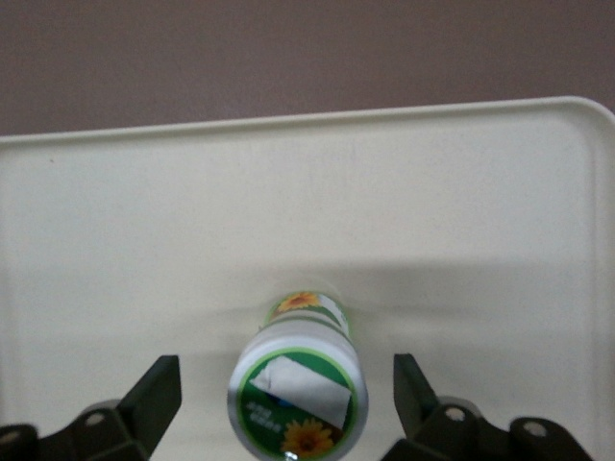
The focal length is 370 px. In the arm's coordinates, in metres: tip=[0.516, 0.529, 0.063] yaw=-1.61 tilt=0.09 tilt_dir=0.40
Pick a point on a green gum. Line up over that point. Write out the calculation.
Green gum: at (297, 391)
Going straight down, the gripper lands at: (288, 358)
Gap right in the picture: about 0.005 m
Gap up in the picture: about -0.007 m
Picture right, in the arm's axes = (cos(yaw), sin(yaw)) = (cos(-1.61), sin(-1.61)) = (-0.039, -0.999)
Picture up, in the arm's axes = (-sin(yaw), cos(yaw)) = (0.999, -0.039)
Move = gap right * picture right + gap up * picture up = 0.005 * (-0.039, -0.999) + (-0.007) * (0.999, -0.039) = (-0.007, -0.005) m
New position = tip + move = (0.516, 0.529) + (-0.007, -0.005) = (0.509, 0.524) m
Distance to move = sqrt((-0.007)^2 + (-0.005)^2) = 0.009 m
Lined up to begin with (within 0.02 m)? 0.009 < 0.02, so yes
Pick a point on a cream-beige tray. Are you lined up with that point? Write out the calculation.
Cream-beige tray: at (479, 210)
Going straight down, the gripper lands at: (288, 358)
Gap right in the picture: about 0.107 m
Gap up in the picture: about 0.060 m
Picture right, in the arm's axes = (cos(yaw), sin(yaw)) = (cos(-1.61), sin(-1.61)) = (-0.039, -0.999)
Picture up, in the arm's axes = (-sin(yaw), cos(yaw)) = (0.999, -0.039)
Move = gap right * picture right + gap up * picture up = 0.107 * (-0.039, -0.999) + 0.060 * (0.999, -0.039) = (0.056, -0.109) m
New position = tip + move = (0.516, 0.529) + (0.056, -0.109) = (0.572, 0.420) m
Distance to move = sqrt(0.056^2 + (-0.109)^2) = 0.123 m
Lined up (within 0.02 m)? 0.123 >= 0.02, so no
